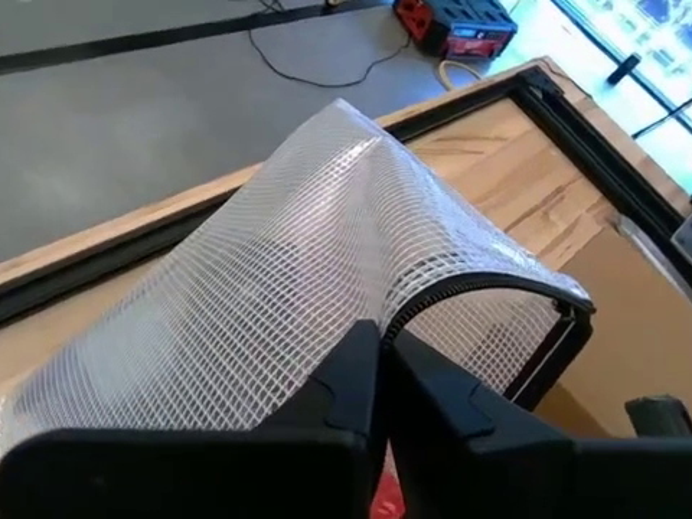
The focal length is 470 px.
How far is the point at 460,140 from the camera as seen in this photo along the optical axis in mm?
573

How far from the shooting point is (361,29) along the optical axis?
2.077m

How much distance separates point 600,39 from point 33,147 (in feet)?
10.119

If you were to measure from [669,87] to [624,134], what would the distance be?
2.654 meters

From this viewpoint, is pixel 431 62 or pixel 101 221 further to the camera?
pixel 431 62

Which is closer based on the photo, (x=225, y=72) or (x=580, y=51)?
(x=225, y=72)

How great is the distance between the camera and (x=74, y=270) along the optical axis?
1.014 feet

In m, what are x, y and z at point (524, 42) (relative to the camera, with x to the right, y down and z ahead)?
(0.966, -1.182, 2.581)

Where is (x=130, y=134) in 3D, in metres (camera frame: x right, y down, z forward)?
(-0.633, -0.365, 1.335)

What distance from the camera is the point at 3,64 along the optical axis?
1.280m

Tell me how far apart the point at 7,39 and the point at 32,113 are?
0.292 metres

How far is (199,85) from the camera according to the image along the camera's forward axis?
1538mm

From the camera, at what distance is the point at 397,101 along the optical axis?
75.38 inches

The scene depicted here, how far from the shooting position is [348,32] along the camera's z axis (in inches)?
79.73

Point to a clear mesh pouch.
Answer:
(277, 274)

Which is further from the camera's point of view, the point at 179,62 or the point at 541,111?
the point at 179,62

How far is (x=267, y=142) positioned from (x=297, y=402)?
1.543 metres

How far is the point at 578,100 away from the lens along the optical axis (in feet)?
2.405
